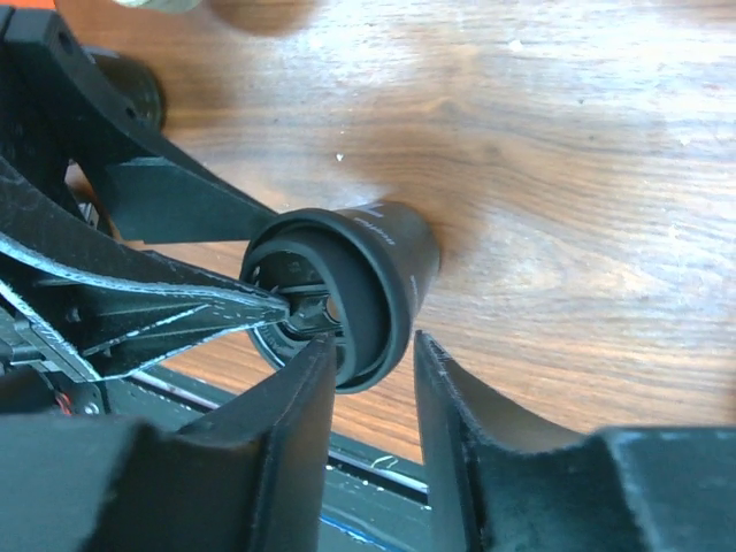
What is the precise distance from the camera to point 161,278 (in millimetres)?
155

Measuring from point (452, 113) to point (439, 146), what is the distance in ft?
0.062

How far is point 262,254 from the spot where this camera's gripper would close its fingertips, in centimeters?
7.1

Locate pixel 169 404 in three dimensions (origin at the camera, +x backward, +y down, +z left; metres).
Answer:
(-0.447, 0.120, 0.206)

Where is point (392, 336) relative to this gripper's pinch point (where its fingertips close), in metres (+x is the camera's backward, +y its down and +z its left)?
(-0.040, 0.004, -0.008)

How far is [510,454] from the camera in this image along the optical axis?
0.044m

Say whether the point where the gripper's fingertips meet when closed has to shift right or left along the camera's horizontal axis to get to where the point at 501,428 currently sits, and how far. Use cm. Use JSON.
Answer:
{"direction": "right", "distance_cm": 2.1}

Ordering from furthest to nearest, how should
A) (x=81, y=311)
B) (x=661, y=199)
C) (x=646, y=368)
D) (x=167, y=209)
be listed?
(x=646, y=368) > (x=661, y=199) > (x=167, y=209) > (x=81, y=311)

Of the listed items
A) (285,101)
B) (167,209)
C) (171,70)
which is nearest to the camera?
(167,209)

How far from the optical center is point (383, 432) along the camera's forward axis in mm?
347

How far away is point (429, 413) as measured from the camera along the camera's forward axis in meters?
0.100

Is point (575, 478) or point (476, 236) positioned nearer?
point (575, 478)

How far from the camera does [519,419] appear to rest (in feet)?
0.246

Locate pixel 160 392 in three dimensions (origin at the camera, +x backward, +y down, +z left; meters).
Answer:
(-0.452, 0.110, 0.218)

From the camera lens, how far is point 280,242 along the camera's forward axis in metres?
0.189

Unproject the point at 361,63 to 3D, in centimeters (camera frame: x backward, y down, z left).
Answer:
(-25.6, -12.5, 0.9)

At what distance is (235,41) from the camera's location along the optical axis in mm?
285

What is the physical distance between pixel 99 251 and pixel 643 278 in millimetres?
244

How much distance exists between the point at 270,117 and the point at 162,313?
0.168m

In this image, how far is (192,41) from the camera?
298 mm

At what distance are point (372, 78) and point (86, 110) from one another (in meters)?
0.151

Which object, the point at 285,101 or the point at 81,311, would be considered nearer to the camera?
the point at 81,311

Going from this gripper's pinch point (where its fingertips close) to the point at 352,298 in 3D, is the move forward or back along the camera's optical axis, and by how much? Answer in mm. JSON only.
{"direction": "forward", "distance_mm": 29}

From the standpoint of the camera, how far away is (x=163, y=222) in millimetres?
204

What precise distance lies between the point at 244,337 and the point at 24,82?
0.252m

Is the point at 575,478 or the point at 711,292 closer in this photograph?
the point at 575,478

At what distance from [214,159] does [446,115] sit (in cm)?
17.2
